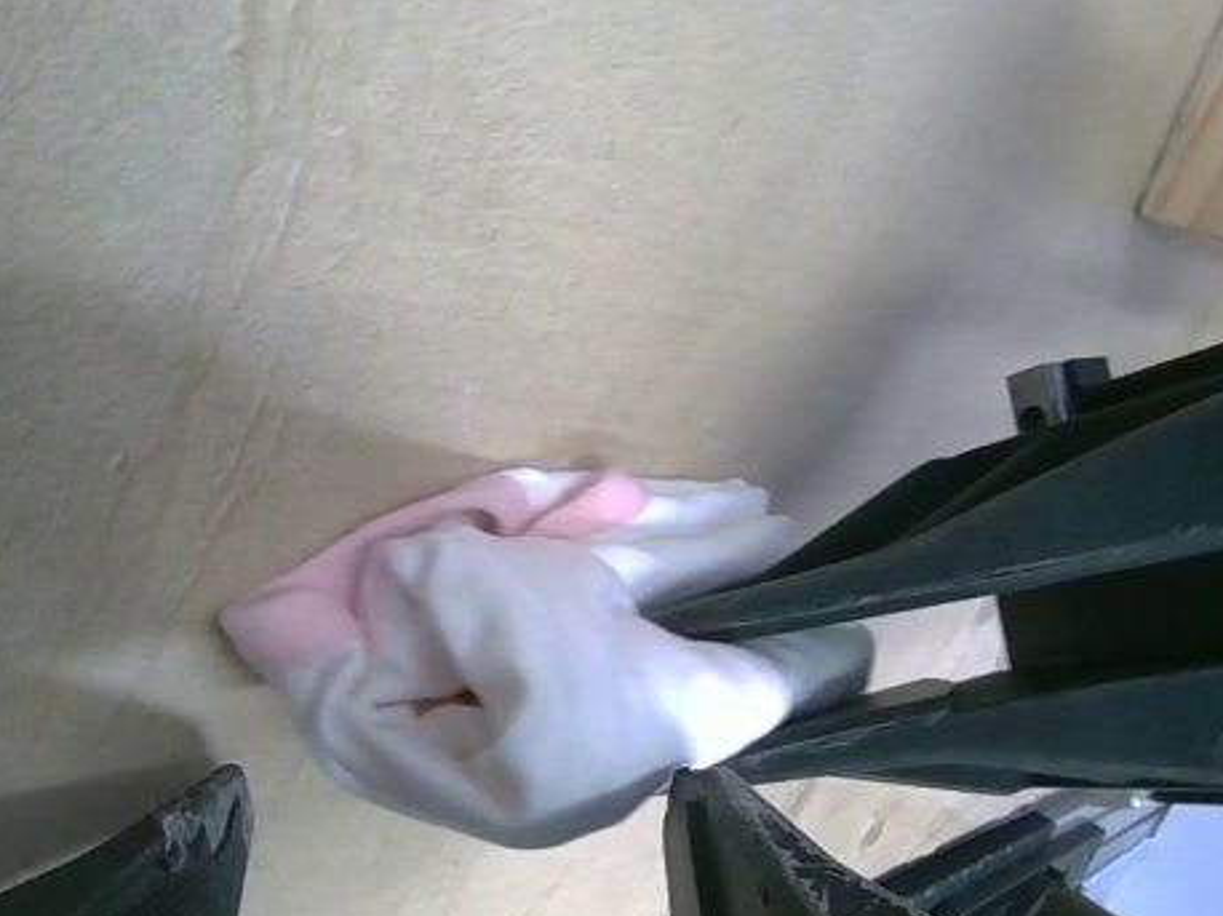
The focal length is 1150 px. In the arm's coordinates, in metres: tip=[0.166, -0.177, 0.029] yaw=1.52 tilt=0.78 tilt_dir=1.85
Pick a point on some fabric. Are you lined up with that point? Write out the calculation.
Fabric: pixel (506, 709)
Spot straight below the gripper: (482, 792)
Offset right in the image: about 0.000 m
Offset up in the image: about 0.016 m
Image right, in the arm's axes = (cos(yaw), sin(yaw)) = (cos(1.52), sin(1.52)) = (0.051, 0.999)
Image up, in the arm's axes = (-sin(yaw), cos(yaw)) = (-0.999, 0.051)
Move = offset right * image right + offset up * image up = 0.000 * (0.051, 0.999) + 0.016 * (-0.999, 0.051) = (-0.016, 0.001) m
Target = tip + move = (0.166, -0.177) + (-0.016, 0.001) = (0.150, -0.176) m
Length of the move = sqrt((-0.016)^2 + 0.001^2) = 0.016 m
Lined up (within 0.02 m)? 0.016 < 0.02, so yes
